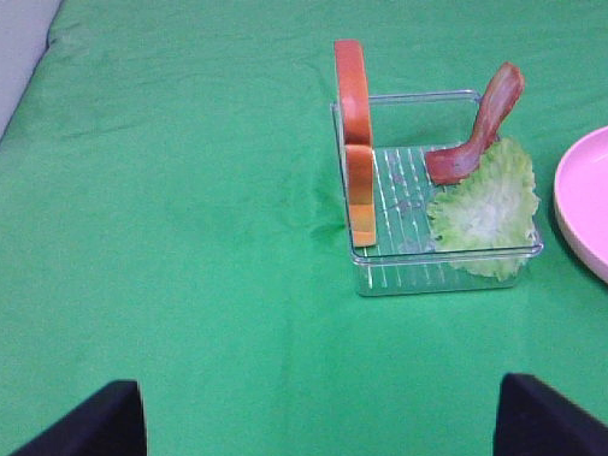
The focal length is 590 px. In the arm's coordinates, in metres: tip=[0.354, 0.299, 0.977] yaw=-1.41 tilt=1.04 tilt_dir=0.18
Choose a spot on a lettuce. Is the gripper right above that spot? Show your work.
Lettuce: at (483, 207)
Where the gripper would land: below the picture
Error right in the picture ≈ 0.135 m
Error up in the picture ≈ 0.287 m
Picture right, in the arm's axes = (cos(yaw), sin(yaw)) = (cos(-1.41), sin(-1.41)) = (0.160, -0.987)
Picture up, in the arm's axes = (-sin(yaw), cos(yaw)) = (0.987, 0.160)
Move = error right × picture right + error up × picture up = 0.135 × (0.160, -0.987) + 0.287 × (0.987, 0.160) = (0.305, -0.087) m
Target = tip + move = (0.354, 0.299) + (0.305, -0.087) = (0.659, 0.212) m
Length of the move = √(0.305² + (-0.087)²) = 0.317 m
Lined up (within 0.02 m)? 0.317 ≥ 0.02, so no
